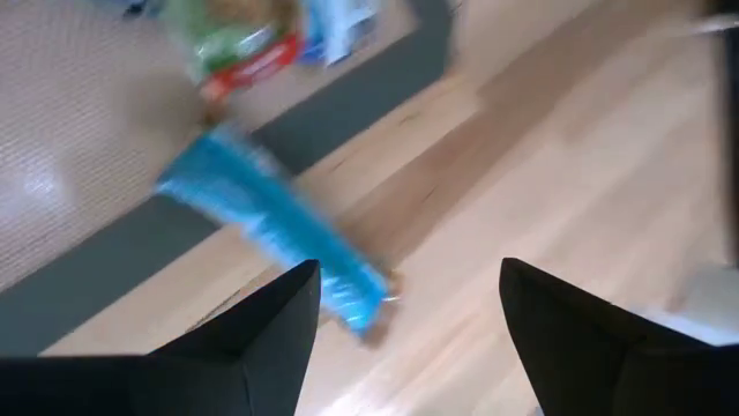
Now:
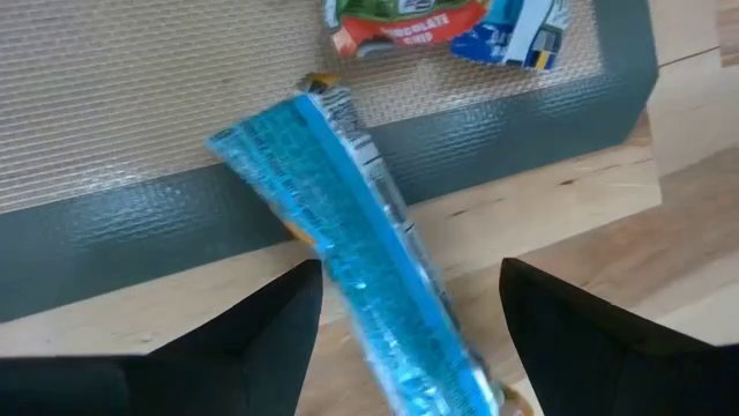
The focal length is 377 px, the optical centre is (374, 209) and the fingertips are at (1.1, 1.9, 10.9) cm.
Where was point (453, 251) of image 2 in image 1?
[337, 194]
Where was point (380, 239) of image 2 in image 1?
[286, 210]
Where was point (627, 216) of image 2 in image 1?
[456, 127]
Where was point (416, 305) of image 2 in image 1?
[322, 240]
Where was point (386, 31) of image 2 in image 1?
[240, 73]
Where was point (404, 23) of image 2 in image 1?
[249, 62]
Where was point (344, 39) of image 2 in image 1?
[214, 89]
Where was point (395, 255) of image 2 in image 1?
[299, 215]
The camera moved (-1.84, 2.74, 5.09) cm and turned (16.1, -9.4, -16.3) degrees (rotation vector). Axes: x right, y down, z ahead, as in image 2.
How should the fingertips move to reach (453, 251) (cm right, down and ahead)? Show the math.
In image 1: (337, 194)
Lens distortion: small
Corrected for the turn = (337, 194) rotated by (-16.1, 9.4, 16.3) degrees = (389, 299)
Shift in x = 389 - 453 = -64 px
Pixels from centre = 389 - 374 = 15 px
Depth = (focal length * move right - pixels from centre * move ahead) / shift = (377 * (-1.84) - 15 * 5.09) / (-64) = (-693.68 - 76.35) / (-64) = -770.03 / (-64) = 12.0 cm
Right of the camera = (x - centre x) * depth / focal length = (453 - 374) * 12.0 / 377 = 2.5 cm
Down from the camera = (y - centre y) * depth / focal length = (251 - 209) * 12.0 / 377 = 1.3 cm
Offset = (right, down, depth) - fingertips = (2.5, 1.3, 12.0) - (1.1, 1.9, 10.9) = (1.4, -0.6, 1.1) cm
Between the fingers? maybe
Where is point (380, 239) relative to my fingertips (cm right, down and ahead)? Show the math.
In image 1: (286, 210)
Lens distortion: small
Corrected for the turn = (286, 210) rotated by (-16.1, 9.4, 16.3) degrees = (335, 300)
Shift in y = 300 - 239 = 61 px
Pixels from centre = 300 - 209 = 91 px
Depth = (focal length * move down - pixels from centre * move ahead) / shift = (377 * 2.74 - 91 * 5.09) / 61 = (1032.98 - 463.19) / 61 = 569.79 / 61 = 9.3 cm
Right of the camera = (x - centre x) * depth / focal length = (380 - 374) * 9.3 / 377 = 0.1 cm
Down from the camera = (y - centre y) * depth / focal length = (239 - 209) * 9.3 / 377 = 0.7 cm
Offset = (right, down, depth) - fingertips = (0.1, 0.7, 9.3) - (1.1, 1.9, 10.9) = (-1.0, -1.2, -1.6) cm
Between the fingers? maybe
